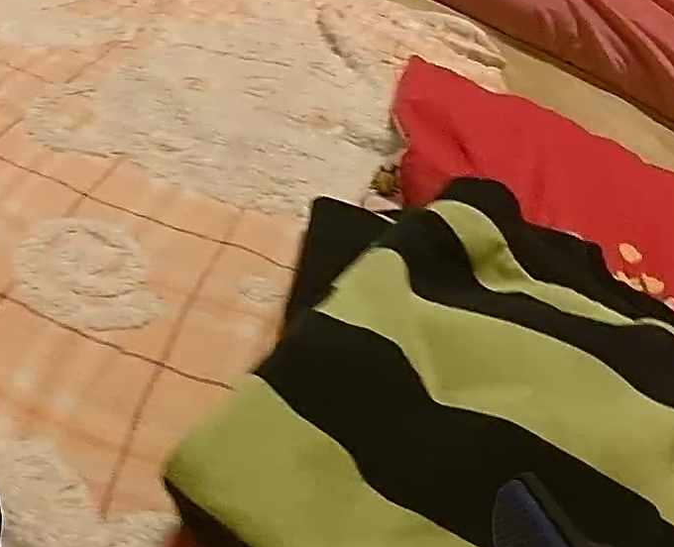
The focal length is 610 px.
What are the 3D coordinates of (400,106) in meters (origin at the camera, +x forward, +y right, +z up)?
(0.407, 0.046, 0.114)

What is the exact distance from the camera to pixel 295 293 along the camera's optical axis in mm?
258

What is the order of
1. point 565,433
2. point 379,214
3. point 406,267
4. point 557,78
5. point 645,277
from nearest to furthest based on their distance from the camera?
point 565,433 < point 406,267 < point 379,214 < point 645,277 < point 557,78

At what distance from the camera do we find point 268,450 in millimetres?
162

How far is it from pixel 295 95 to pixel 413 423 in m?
0.293

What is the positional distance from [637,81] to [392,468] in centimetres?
72.9

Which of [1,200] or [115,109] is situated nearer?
[1,200]

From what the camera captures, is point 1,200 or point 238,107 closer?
point 1,200

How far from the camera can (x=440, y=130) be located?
0.379 m

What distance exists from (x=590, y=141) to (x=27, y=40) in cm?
46.3

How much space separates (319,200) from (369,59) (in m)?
0.251

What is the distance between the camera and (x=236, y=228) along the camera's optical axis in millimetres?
299

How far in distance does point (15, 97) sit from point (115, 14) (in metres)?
0.169

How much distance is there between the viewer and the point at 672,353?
228mm

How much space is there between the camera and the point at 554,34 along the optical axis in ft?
2.345

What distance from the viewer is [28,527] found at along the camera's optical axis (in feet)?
0.524

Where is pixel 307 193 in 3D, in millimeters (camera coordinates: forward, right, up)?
(340, -16, 45)

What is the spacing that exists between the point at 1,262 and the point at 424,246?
0.181 m

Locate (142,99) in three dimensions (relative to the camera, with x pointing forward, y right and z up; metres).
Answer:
(0.366, -0.121, 0.113)

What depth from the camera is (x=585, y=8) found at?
700 millimetres

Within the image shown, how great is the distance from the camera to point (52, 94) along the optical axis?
0.345 metres

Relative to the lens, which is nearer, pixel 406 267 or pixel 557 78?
pixel 406 267

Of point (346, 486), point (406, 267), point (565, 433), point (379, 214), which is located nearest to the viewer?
point (346, 486)
